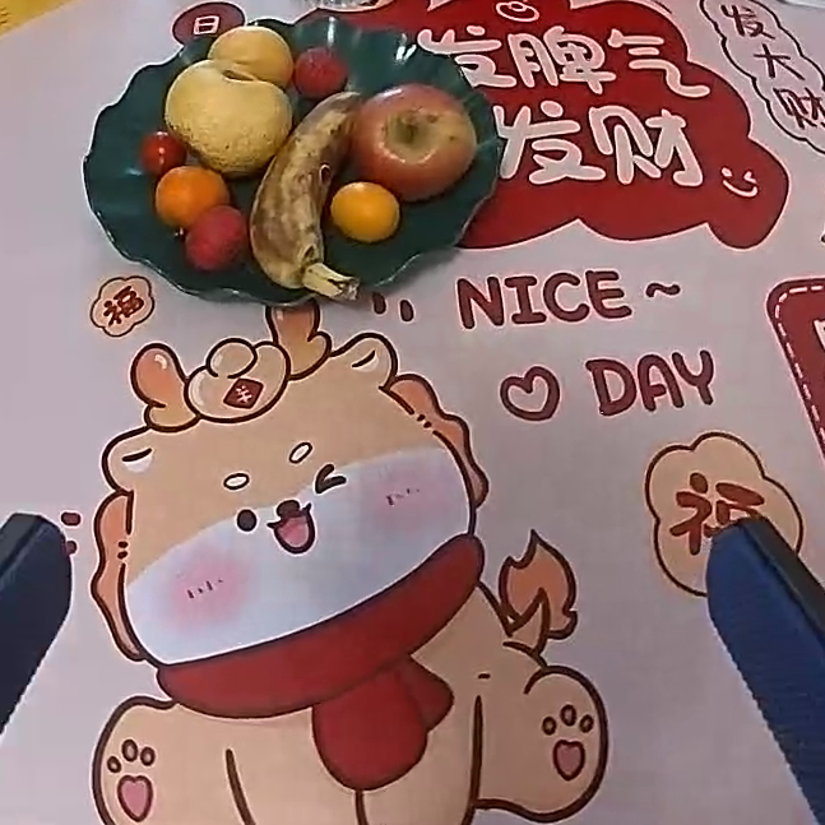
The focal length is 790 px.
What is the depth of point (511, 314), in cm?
40.5
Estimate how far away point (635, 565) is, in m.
0.322
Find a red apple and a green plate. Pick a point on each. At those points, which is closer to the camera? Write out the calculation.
Red apple: pixel (408, 139), depth ≈ 40.9 cm
Green plate: pixel (380, 59), depth ≈ 50.4 cm
Comparison: 40.9 < 50.4
Closer to the camera: red apple
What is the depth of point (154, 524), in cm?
33.2
